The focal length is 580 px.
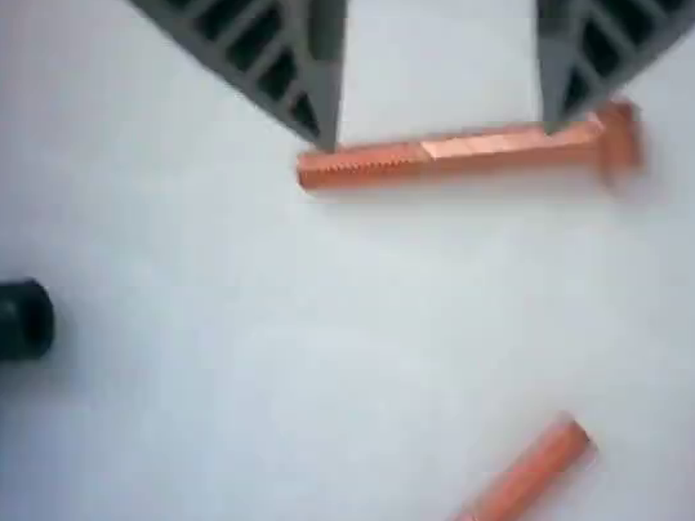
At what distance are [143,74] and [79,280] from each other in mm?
106

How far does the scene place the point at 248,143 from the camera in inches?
11.35

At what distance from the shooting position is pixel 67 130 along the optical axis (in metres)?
0.284

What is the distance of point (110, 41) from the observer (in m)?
0.286

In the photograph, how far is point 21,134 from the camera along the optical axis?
283 mm

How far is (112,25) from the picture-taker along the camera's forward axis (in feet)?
0.938

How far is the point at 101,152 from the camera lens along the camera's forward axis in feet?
0.934

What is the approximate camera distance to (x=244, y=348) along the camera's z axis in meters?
0.284

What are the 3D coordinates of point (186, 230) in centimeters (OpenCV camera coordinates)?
(-8.0, -1.5, 28.6)

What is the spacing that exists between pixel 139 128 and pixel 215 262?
0.252 feet

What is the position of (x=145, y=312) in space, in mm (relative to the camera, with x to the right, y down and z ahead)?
(-99, 25, 283)

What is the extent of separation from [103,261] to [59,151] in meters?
0.058

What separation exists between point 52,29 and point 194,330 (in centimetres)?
16.6

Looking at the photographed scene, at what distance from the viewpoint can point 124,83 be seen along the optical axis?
0.287 metres

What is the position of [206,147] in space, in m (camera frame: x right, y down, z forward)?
(-0.070, -0.056, 0.287)

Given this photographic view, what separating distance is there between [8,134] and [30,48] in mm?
45

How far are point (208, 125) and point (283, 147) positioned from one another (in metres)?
0.039

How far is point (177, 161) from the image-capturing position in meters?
0.286
